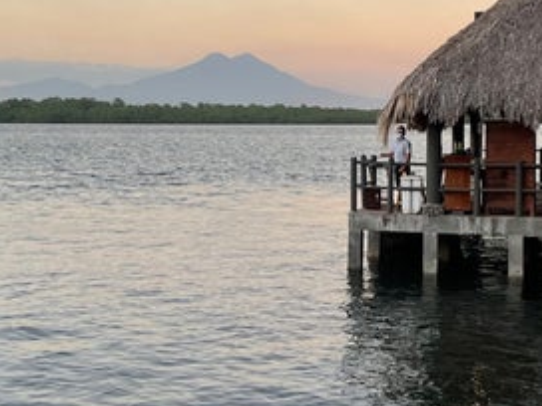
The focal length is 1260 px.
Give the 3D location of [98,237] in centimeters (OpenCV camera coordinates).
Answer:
(-430, 87, 3140)

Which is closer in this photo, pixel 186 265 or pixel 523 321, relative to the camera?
pixel 523 321

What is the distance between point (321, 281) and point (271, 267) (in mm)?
2598

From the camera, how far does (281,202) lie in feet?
150

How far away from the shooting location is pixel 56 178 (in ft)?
204

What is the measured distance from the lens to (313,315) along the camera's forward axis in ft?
62.0

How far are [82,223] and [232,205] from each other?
9.20 meters

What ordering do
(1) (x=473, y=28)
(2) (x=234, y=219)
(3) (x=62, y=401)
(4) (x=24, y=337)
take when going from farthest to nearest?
(2) (x=234, y=219) > (1) (x=473, y=28) > (4) (x=24, y=337) > (3) (x=62, y=401)

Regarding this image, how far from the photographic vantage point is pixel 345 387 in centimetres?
1387

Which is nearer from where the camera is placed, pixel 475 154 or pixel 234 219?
pixel 475 154

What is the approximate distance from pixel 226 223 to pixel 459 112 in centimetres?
1737

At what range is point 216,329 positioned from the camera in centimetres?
1784

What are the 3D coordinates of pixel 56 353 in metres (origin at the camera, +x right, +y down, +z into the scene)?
(-2.71, 1.90, 15.94)

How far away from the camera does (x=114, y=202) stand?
45.1m

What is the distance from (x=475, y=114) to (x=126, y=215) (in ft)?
63.6

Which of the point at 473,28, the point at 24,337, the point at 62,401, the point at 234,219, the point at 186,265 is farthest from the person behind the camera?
the point at 234,219

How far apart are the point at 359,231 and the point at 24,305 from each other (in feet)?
18.4

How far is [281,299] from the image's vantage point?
20732 mm

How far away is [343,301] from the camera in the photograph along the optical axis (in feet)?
65.6

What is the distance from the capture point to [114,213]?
39.5 metres

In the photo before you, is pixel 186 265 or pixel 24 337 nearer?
pixel 24 337

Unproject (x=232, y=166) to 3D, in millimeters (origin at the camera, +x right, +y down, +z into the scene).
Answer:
(-2457, -2324, 79631)

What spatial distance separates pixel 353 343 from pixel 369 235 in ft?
24.2
